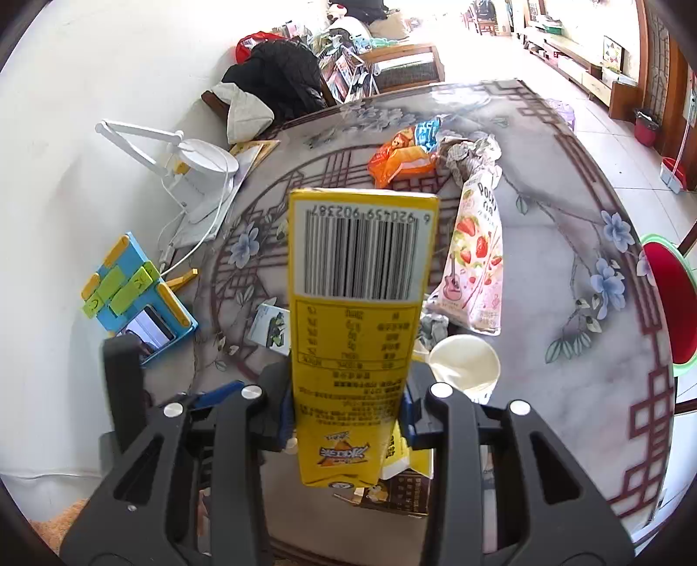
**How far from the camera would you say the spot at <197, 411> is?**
70 millimetres.

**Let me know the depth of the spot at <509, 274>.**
249 millimetres.

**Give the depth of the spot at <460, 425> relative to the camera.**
62 millimetres.

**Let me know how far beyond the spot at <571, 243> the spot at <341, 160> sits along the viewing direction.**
228 millimetres.

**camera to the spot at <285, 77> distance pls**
662 millimetres.

